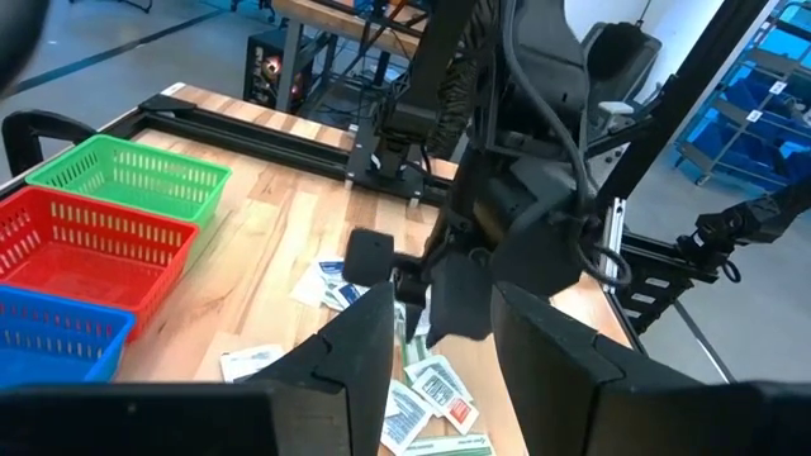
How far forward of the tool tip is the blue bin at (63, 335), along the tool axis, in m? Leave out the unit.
0.161
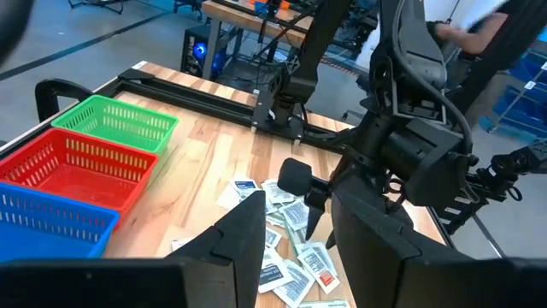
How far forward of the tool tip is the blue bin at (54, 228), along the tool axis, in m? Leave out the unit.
0.174
